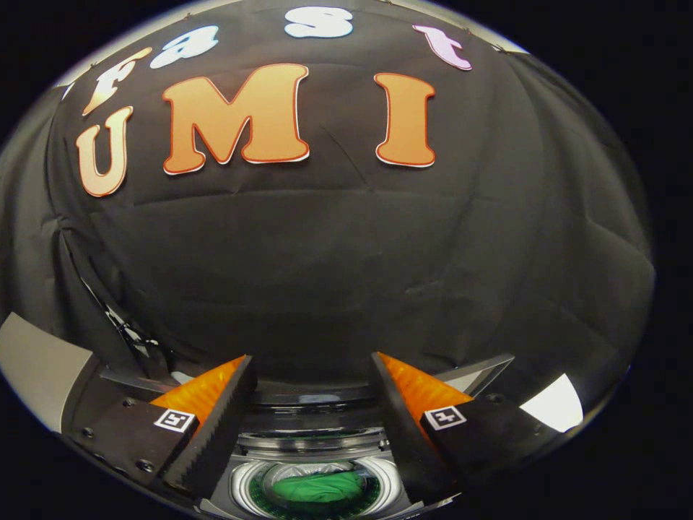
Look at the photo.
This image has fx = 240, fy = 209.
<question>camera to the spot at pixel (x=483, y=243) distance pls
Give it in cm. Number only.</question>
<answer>68.8</answer>
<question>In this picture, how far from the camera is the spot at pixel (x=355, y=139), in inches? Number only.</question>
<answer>20.3</answer>
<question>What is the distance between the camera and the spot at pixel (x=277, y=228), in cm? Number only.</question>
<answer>59.6</answer>
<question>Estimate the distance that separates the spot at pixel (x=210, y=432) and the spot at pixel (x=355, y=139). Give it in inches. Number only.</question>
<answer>24.7</answer>
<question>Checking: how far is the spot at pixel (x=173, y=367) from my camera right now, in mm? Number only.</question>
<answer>963</answer>
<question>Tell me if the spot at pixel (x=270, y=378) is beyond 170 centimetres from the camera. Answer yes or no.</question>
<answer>No</answer>
